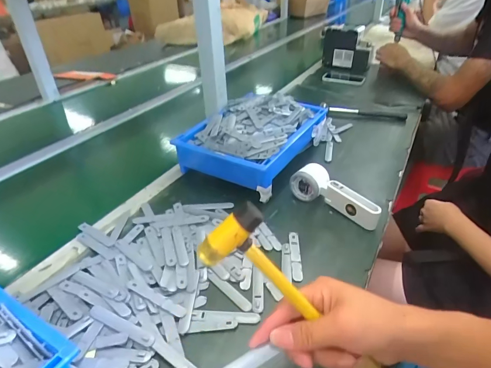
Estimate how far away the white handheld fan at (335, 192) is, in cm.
59.1
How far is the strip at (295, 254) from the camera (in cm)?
50.8
